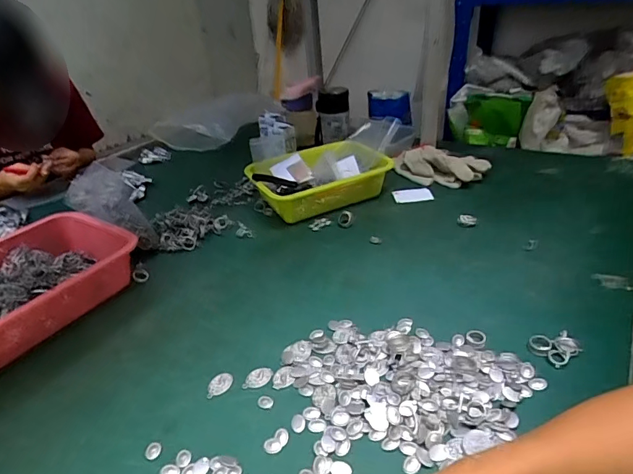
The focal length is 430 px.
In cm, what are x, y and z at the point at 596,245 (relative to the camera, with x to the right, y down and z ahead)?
(43.6, 1.3, 66.6)

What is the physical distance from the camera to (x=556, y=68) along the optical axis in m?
1.755

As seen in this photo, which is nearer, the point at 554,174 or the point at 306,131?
the point at 554,174

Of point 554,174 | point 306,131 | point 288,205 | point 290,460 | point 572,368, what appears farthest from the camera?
point 306,131

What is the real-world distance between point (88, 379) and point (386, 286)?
41.1 centimetres

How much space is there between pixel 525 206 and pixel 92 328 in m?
0.757

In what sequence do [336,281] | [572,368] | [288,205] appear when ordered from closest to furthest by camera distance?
[572,368] → [336,281] → [288,205]

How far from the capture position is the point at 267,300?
0.637 metres

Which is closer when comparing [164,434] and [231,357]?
[164,434]

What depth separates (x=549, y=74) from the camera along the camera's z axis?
1765 millimetres

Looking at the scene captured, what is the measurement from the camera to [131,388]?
0.511 meters

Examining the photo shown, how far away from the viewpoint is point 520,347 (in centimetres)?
50.1

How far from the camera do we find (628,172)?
85.2 centimetres

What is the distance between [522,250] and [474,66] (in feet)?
4.847

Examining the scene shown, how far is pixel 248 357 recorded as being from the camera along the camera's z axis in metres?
0.536

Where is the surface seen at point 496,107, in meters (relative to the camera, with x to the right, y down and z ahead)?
(0.766, -0.553, 1.813)

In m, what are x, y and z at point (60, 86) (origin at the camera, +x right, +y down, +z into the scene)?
(-0.743, -0.436, 1.233)

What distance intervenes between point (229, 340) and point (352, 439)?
0.219m

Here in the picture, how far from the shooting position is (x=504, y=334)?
1.717ft

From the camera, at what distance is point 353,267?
26.77 inches

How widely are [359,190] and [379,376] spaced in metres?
0.430

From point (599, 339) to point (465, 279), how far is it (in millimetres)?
177

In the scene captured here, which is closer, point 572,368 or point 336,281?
point 572,368
